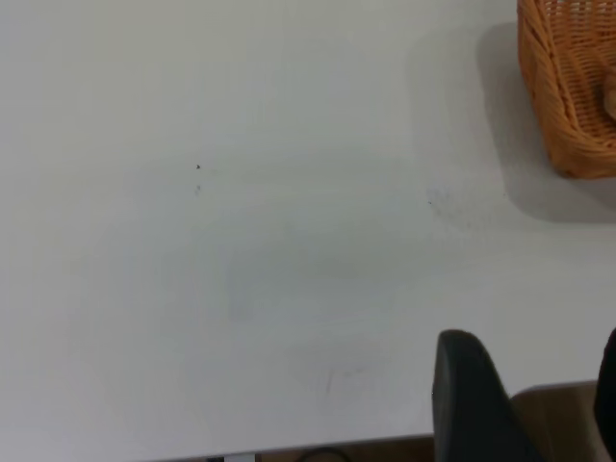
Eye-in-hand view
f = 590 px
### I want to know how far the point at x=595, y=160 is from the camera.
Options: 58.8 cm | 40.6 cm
40.6 cm

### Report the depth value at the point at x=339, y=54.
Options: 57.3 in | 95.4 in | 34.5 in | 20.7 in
20.7 in

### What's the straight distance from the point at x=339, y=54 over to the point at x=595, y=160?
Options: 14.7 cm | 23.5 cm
23.5 cm

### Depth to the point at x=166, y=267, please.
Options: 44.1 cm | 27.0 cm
44.1 cm

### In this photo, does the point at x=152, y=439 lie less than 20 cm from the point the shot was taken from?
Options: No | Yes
No

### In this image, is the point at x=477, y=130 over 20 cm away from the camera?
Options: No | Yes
Yes

